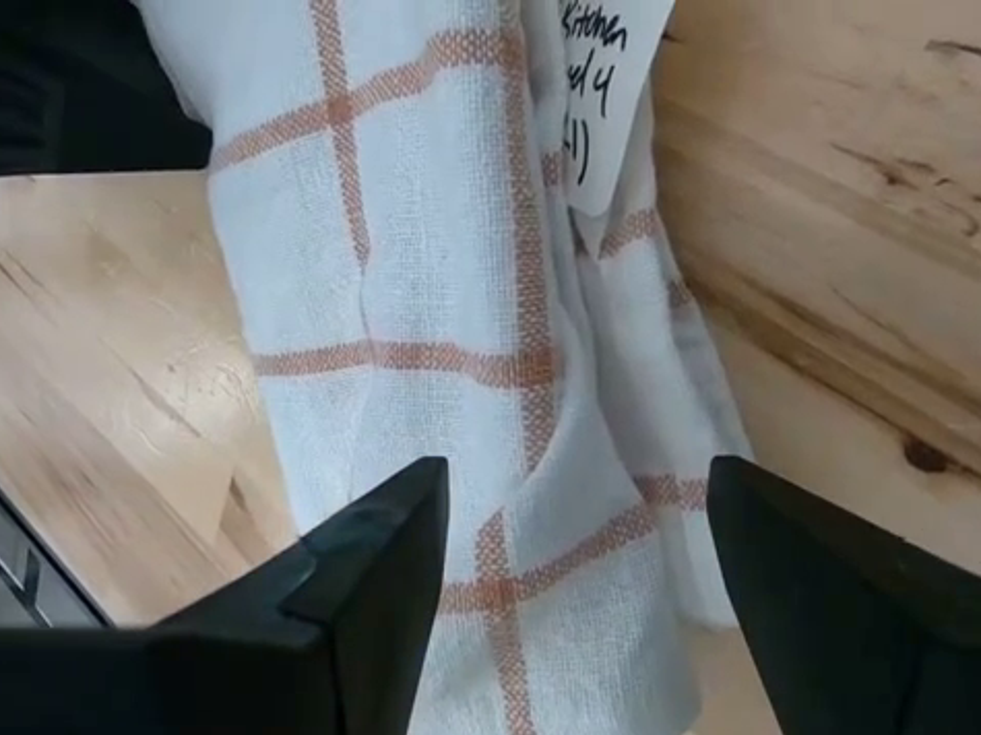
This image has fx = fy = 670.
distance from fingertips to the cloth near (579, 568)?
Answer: Approx. 30mm
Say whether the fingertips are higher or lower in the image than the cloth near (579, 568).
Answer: Higher
